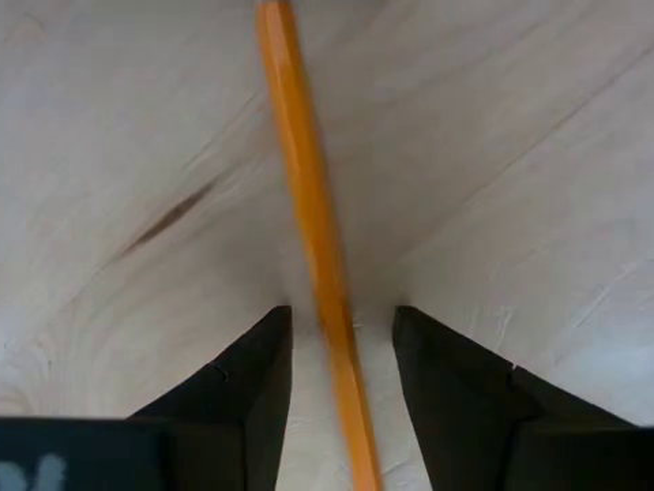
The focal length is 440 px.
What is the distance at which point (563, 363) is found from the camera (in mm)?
110

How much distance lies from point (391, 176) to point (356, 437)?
6.7 centimetres

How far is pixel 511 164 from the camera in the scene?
9.6 cm

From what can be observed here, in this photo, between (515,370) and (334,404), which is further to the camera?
(334,404)

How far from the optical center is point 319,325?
0.106 metres

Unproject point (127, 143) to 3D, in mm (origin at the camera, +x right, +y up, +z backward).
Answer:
(-44, 22, -93)

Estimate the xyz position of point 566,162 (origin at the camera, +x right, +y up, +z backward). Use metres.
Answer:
(0.050, 0.017, -0.096)

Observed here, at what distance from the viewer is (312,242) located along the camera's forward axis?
10.0 centimetres

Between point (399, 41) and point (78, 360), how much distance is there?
4.20 inches

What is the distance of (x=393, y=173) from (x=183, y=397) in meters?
0.061

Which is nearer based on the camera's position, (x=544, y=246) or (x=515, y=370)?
(x=515, y=370)

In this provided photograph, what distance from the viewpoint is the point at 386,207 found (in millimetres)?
98

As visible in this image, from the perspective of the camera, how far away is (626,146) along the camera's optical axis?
95 mm

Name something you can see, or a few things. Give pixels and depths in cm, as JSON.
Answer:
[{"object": "loose orange pencil", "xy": [312, 233], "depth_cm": 9.9}]

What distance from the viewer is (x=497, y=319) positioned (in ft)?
0.348

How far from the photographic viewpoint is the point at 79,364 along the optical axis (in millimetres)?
108
